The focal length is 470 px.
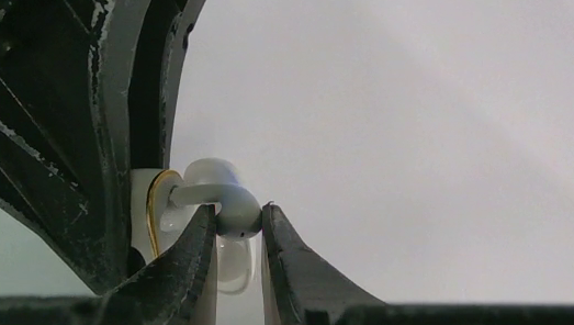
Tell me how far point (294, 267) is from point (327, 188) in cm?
51.5

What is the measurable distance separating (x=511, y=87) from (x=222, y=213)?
505mm

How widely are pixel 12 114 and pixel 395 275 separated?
1.717 feet

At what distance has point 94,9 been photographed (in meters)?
0.110

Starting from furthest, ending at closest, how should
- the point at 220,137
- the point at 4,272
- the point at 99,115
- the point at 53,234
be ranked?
the point at 220,137
the point at 4,272
the point at 53,234
the point at 99,115

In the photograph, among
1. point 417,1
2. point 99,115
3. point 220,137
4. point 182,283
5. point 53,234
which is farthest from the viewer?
point 220,137

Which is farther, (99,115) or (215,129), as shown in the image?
(215,129)

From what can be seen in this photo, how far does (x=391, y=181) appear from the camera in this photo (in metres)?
0.583

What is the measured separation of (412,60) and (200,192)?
484 mm

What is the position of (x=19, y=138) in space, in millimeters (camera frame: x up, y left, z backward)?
(7, 75, -125)

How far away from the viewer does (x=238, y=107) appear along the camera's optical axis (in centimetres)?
64.2

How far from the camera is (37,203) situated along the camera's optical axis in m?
0.138

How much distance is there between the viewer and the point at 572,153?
0.545 m

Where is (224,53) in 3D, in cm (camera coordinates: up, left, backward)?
(15.1, 8.8, -64.9)

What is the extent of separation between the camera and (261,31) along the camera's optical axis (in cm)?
63.3

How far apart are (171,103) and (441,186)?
0.464 metres

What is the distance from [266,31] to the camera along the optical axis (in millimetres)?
630

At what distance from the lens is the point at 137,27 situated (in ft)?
0.383

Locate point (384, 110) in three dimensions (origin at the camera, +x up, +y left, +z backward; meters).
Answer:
(0.063, -0.116, -0.586)

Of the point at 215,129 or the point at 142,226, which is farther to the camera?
the point at 215,129

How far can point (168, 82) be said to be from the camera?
0.509ft

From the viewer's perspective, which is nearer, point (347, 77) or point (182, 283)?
point (182, 283)
